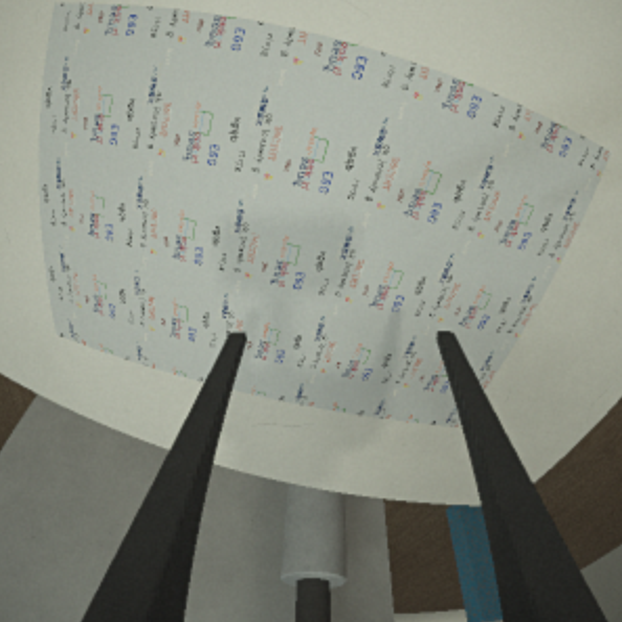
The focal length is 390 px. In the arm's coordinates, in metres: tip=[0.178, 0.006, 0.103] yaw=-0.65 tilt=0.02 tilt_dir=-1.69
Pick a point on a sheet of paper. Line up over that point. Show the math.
Sheet of paper: pixel (294, 208)
Where the gripper would land: (340, 252)
Offset right in the picture ≈ -0.022 m
Offset up in the picture ≈ 0.024 m
Picture right, in the arm's axes = (cos(yaw), sin(yaw)) = (cos(-0.65), sin(-0.65)) = (0.796, -0.605)
Picture up, in the arm's axes = (-sin(yaw), cos(yaw)) = (0.605, 0.796)
Move = offset right * picture right + offset up * picture up = -0.022 * (0.796, -0.605) + 0.024 * (0.605, 0.796) = (-0.003, 0.032) m
New position = tip + move = (0.178, 0.006) + (-0.003, 0.032) = (0.175, 0.038) m
Distance to move = sqrt((-0.003)^2 + 0.032^2) = 0.032 m
Lined up already (within 0.02 m)? 0.032 >= 0.02, so no
